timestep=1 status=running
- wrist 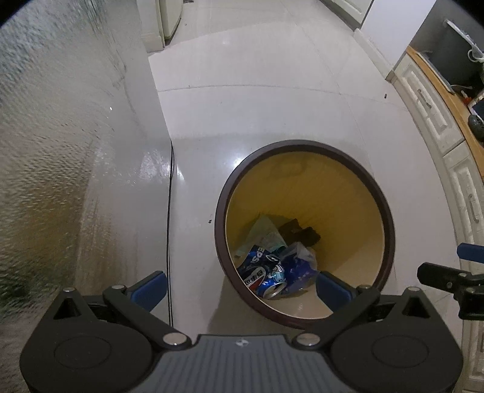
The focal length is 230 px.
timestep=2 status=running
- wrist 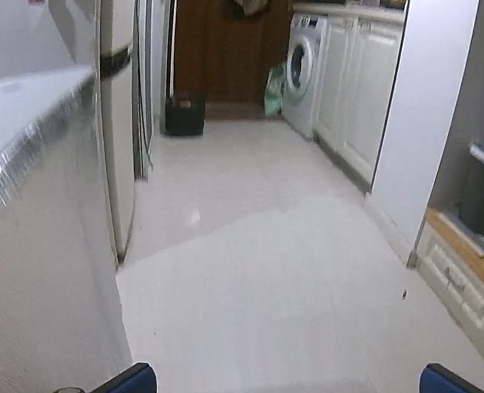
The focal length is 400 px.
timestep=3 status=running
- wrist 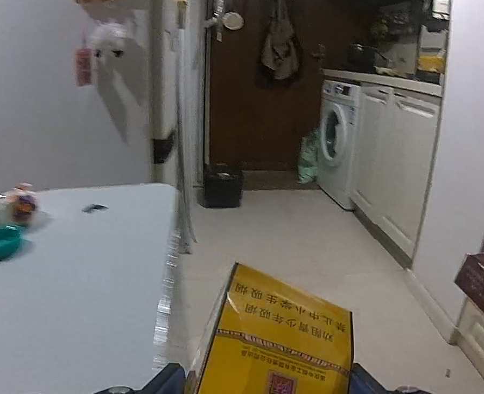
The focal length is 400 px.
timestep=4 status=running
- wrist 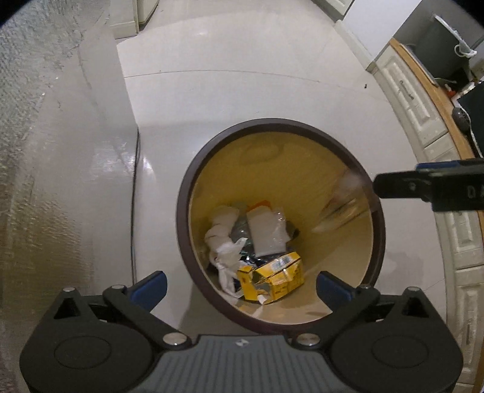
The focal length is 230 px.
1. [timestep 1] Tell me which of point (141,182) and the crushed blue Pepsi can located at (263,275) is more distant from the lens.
crushed blue Pepsi can located at (263,275)
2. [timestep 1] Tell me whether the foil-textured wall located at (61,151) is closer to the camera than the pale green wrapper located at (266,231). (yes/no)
yes
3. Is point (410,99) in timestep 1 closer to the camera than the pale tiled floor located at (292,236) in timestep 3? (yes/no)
yes
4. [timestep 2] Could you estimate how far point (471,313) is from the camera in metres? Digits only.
1.050
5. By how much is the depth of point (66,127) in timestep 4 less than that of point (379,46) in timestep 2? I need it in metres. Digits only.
1.496
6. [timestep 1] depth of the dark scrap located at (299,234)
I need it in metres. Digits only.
0.503
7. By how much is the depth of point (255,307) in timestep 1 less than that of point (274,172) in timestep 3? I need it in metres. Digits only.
3.056
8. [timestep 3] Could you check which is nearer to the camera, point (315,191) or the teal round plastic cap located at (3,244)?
teal round plastic cap located at (3,244)
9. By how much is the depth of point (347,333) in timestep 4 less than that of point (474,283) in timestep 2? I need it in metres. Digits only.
0.979
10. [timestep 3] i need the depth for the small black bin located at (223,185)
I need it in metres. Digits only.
2.563
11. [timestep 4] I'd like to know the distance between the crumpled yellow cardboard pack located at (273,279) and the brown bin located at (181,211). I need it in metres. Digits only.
0.193
